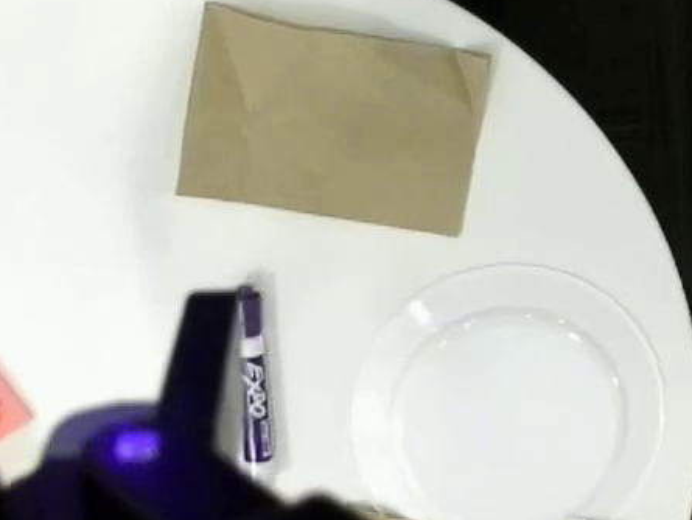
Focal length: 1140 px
[INFO] the surface at [106, 56] depth: 62cm
[INFO] the surface at [685, 5] observed depth: 145cm
[INFO] depth reading for the surface at [563, 371]: 69cm
[INFO] measured depth of the surface at [283, 491]: 69cm
[INFO] lens-to-surface at [359, 182] distance: 65cm
